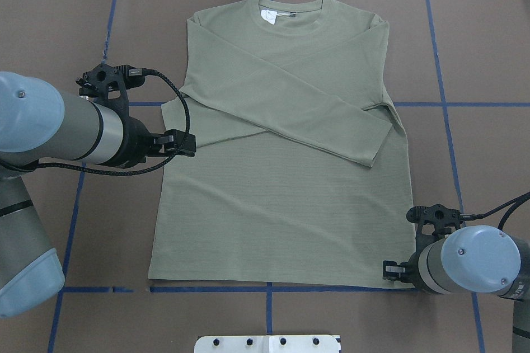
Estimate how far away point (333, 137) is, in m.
0.864
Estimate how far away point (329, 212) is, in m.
0.810
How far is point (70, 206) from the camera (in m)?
0.815
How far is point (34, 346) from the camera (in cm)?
71.3
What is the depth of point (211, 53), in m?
0.937
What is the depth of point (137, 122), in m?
0.539
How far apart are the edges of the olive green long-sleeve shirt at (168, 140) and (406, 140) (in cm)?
53.5
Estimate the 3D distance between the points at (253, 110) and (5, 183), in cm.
53.3
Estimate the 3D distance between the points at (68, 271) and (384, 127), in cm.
71.6
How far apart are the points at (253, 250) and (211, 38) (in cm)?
51.6
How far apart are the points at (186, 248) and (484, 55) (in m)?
0.821
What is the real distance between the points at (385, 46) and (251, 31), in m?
0.329
